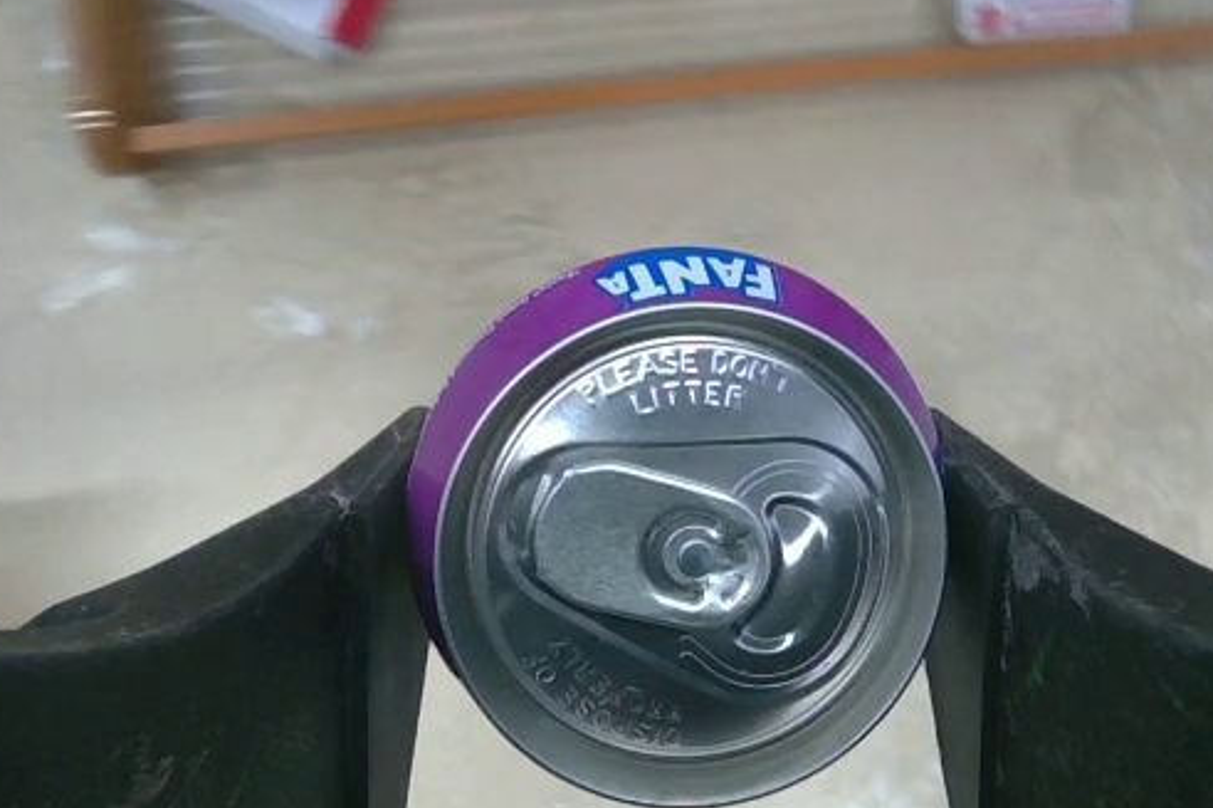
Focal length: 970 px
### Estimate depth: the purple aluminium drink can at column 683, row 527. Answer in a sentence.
Looking through the camera, the purple aluminium drink can at column 683, row 527 is about 10.4 cm away.

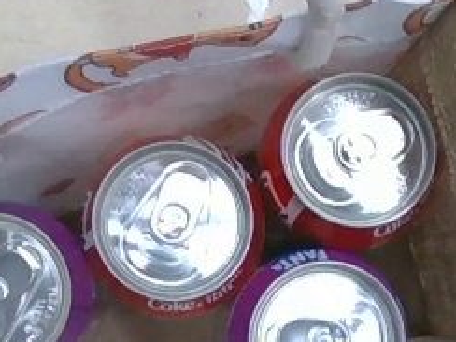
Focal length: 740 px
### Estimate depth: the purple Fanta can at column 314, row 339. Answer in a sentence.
Looking through the camera, the purple Fanta can at column 314, row 339 is about 24.8 cm away.

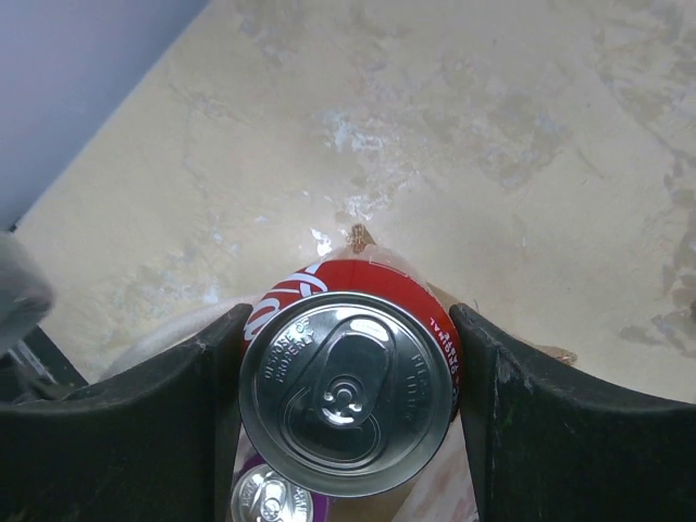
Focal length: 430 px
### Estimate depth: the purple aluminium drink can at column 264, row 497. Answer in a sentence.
Looking through the camera, the purple aluminium drink can at column 264, row 497 is about 26.7 cm away.

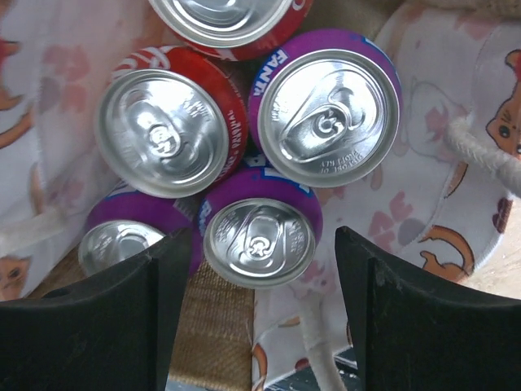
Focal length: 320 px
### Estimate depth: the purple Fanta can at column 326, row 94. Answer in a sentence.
Looking through the camera, the purple Fanta can at column 326, row 94 is about 11.9 cm away.

